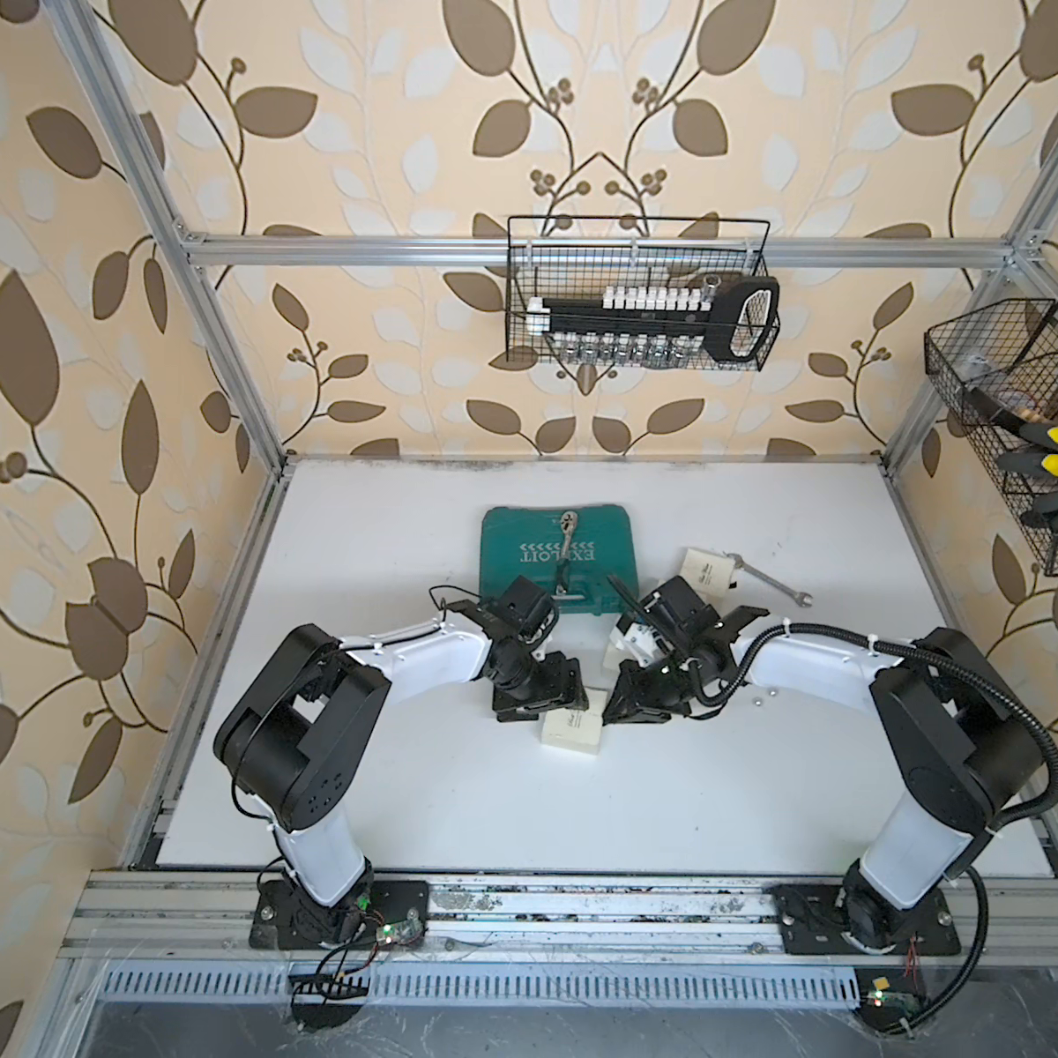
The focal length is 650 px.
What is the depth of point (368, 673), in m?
0.51
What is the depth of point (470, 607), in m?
0.71
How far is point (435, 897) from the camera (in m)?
0.77
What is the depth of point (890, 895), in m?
0.62
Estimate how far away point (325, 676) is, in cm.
52.7
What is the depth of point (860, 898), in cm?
65.6
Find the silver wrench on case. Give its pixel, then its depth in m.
(568, 522), 1.047 m
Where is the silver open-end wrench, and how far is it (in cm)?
(803, 598), 102.9 cm
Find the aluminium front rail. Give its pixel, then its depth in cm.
(114, 920), 75.9 cm
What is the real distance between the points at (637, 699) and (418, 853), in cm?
36.7
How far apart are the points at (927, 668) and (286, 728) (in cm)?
50.9
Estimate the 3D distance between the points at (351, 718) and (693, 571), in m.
0.68
